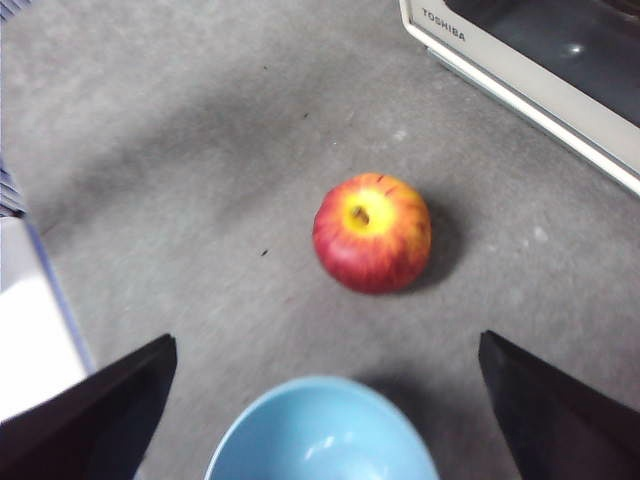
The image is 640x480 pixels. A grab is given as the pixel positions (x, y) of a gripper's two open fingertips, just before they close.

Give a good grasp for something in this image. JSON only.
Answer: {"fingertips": [[310, 271], [441, 212]]}

